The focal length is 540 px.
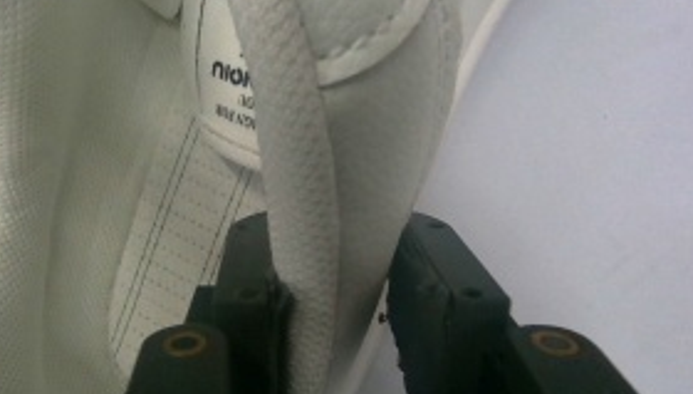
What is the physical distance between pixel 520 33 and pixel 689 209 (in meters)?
0.058

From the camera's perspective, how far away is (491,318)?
0.073 metres

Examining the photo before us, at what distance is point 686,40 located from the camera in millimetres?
136

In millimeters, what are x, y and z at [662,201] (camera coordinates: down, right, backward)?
(1, 74, -135)

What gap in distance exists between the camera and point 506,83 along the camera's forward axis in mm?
146

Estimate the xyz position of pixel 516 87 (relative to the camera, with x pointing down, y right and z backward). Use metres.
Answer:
(-0.028, 0.043, -0.145)

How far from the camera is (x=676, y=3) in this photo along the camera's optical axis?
13.7 cm

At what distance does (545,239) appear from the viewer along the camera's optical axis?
0.463ft

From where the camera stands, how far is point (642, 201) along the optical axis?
13.6 cm

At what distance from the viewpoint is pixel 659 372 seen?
5.24 inches

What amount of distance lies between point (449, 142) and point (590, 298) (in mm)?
52

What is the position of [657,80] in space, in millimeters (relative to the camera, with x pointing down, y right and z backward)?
(-27, 73, -137)

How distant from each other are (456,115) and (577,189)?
35 millimetres

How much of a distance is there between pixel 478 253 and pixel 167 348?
97mm

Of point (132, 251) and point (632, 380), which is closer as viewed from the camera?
point (632, 380)

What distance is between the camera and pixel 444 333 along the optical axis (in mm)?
74

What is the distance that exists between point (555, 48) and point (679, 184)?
44mm

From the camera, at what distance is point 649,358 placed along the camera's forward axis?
0.134 m

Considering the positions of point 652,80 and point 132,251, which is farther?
point 132,251

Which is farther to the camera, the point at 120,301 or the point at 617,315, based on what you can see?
the point at 120,301
